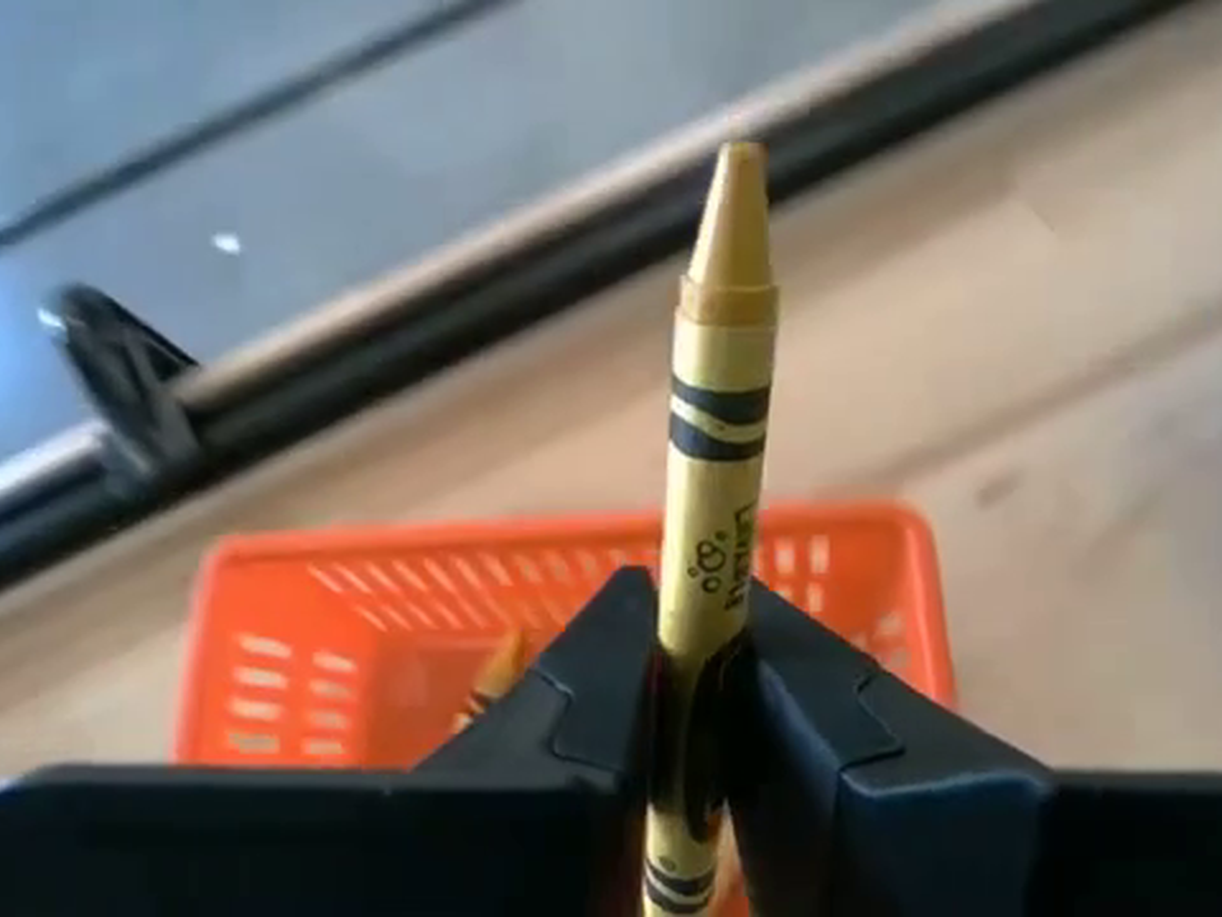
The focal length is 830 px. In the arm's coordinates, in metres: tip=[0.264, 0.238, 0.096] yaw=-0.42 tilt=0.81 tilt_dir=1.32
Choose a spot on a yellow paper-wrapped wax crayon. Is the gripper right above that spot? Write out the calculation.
Yellow paper-wrapped wax crayon: at (711, 406)
Where the gripper would land: (687, 609)
Gap right in the image ≈ 0.007 m
Gap up in the image ≈ 0.005 m
Image right, in the arm's axes = (cos(yaw), sin(yaw)) = (cos(-0.42), sin(-0.42)) = (0.913, -0.408)
Image up, in the arm's axes = (-sin(yaw), cos(yaw)) = (0.408, 0.913)
Move = gap right * image right + gap up * image up = 0.007 * (0.913, -0.408) + 0.005 * (0.408, 0.913) = (0.008, 0.002) m
New position = tip + move = (0.264, 0.238) + (0.008, 0.002) = (0.272, 0.240) m
Length of the move = sqrt(0.008^2 + 0.002^2) = 0.008 m
Lined up (within 0.02 m)? 0.008 < 0.02, so yes
